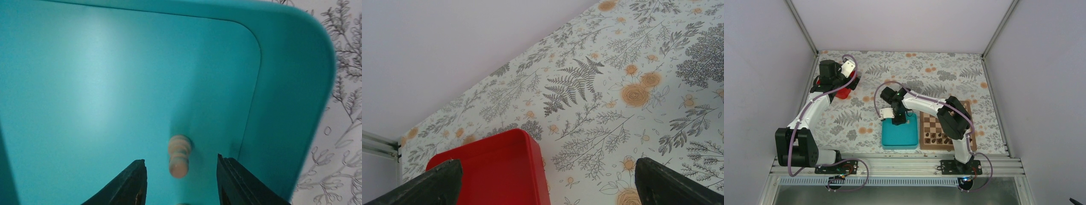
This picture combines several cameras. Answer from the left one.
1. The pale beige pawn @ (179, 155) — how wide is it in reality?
Approximately 1.2 centimetres.
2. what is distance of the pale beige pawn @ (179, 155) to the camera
Approximately 10.4 centimetres.
